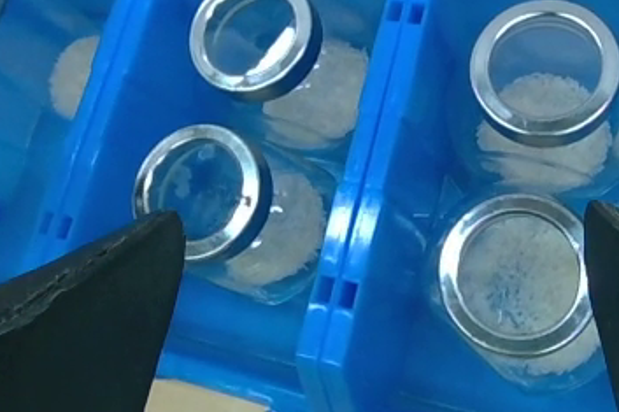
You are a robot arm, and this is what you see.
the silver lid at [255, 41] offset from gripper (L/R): left: 0.072 meters
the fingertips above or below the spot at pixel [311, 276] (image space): above
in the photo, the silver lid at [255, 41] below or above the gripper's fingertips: above
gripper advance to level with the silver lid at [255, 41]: 0.189 meters
